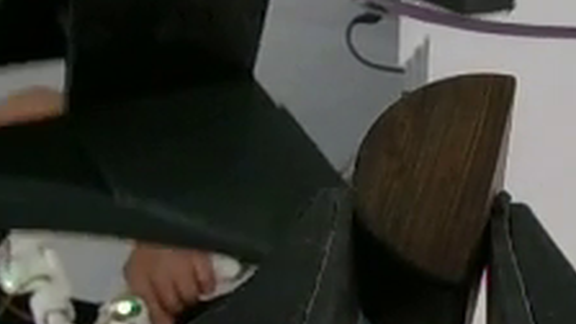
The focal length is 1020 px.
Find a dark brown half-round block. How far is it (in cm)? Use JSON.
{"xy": [446, 171], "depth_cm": 13.0}
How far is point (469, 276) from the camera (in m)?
0.121
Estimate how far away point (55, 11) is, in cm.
23.4
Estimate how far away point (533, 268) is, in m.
0.110
